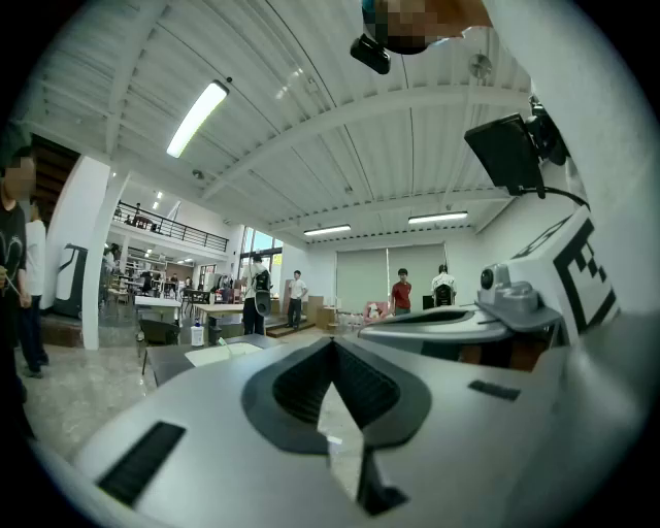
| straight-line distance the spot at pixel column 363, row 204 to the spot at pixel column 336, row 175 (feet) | 2.8 |
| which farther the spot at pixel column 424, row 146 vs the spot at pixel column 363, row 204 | spot at pixel column 363, row 204 |
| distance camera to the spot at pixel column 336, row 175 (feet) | 6.7 |
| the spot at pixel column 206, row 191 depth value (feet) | 6.6 |
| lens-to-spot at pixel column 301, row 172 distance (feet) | 6.5 |
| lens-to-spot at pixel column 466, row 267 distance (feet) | 10.2 |
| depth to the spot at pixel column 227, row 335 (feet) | 7.9 |
